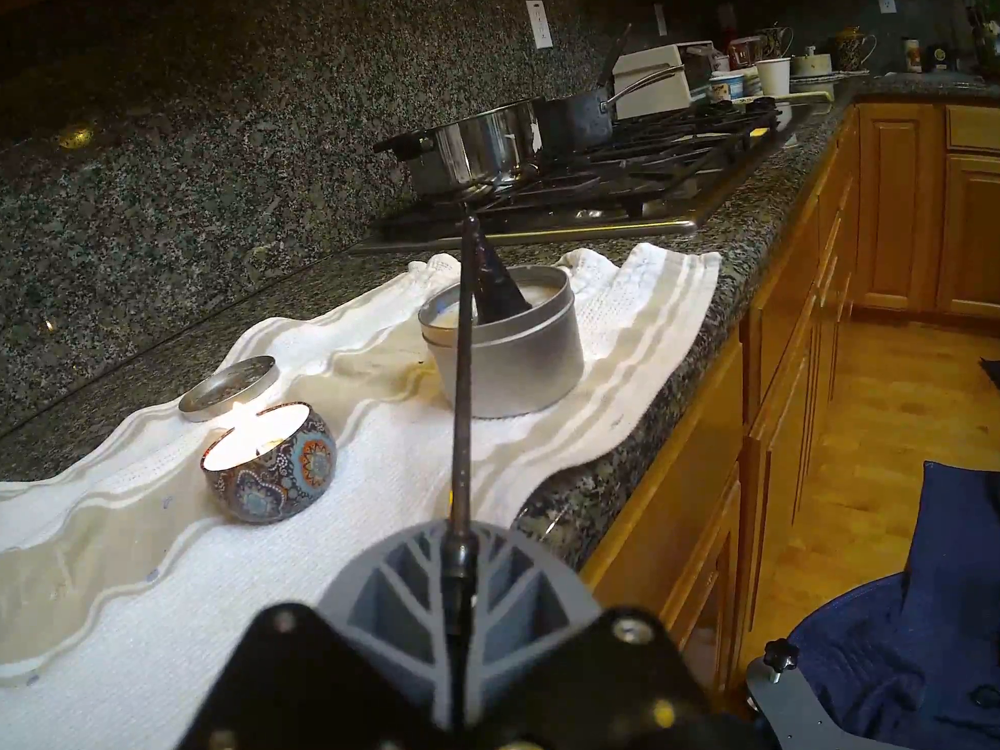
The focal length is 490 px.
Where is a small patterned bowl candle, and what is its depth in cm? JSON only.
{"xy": [268, 468], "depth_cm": 20.9}
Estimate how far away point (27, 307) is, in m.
0.51
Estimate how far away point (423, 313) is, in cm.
26.4
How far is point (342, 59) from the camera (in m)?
0.75
